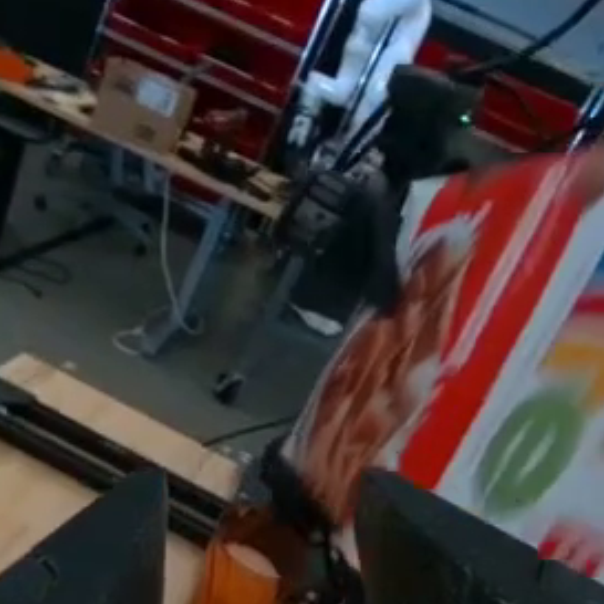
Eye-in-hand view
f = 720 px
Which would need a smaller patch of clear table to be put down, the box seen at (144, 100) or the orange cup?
the orange cup
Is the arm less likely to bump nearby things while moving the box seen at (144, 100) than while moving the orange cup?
no
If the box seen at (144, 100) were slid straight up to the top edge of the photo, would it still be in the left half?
yes
